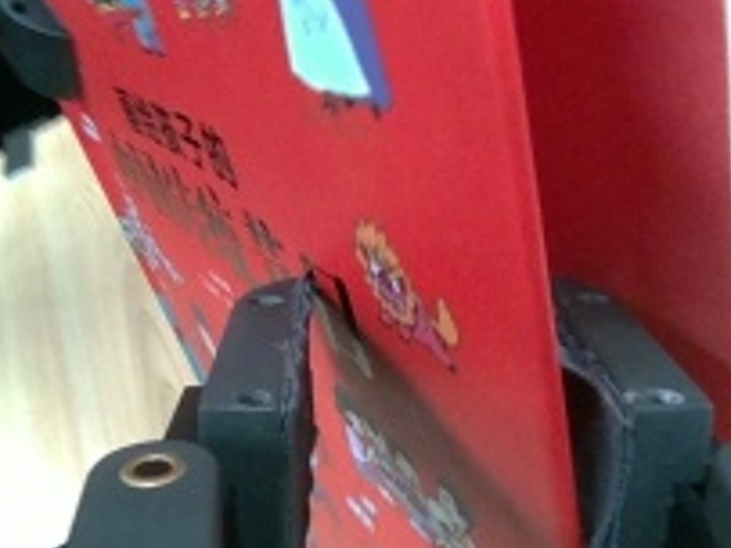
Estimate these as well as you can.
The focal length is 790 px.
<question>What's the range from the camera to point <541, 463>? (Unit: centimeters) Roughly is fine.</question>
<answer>8 centimetres</answer>
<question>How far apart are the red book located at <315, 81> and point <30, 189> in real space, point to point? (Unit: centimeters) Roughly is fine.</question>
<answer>47 centimetres</answer>
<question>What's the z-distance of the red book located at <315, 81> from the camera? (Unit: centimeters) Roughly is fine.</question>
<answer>8 centimetres</answer>
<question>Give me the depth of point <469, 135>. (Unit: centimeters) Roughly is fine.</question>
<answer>6 centimetres</answer>
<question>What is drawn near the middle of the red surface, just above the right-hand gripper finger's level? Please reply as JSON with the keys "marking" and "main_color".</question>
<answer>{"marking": "cartoon character", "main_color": "orange"}</answer>
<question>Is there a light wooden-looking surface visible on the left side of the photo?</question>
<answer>Yes, there is.</answer>
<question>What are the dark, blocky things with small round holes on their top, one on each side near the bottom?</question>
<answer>They are the fingers of the gripper.</answer>
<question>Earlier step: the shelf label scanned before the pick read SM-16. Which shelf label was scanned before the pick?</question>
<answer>SM-16</answer>
